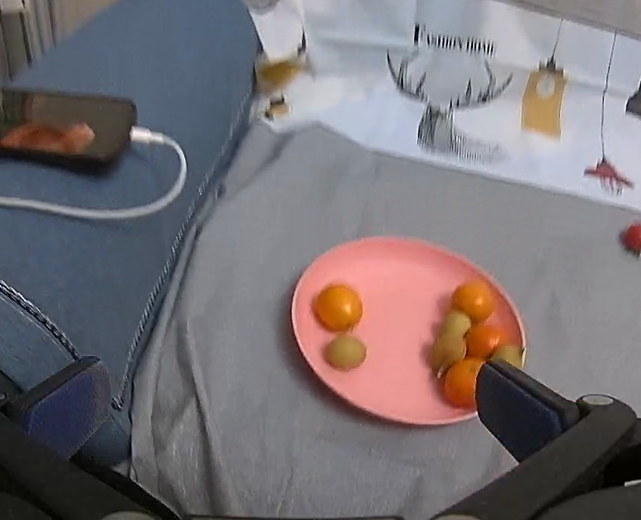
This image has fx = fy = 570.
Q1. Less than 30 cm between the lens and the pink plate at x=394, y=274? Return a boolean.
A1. False

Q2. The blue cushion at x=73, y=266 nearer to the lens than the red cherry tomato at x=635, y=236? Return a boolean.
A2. True

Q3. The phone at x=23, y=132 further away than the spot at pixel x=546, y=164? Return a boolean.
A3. False

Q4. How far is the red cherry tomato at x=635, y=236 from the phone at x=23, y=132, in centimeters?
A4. 62.9

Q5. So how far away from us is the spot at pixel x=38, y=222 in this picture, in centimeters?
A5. 30.9

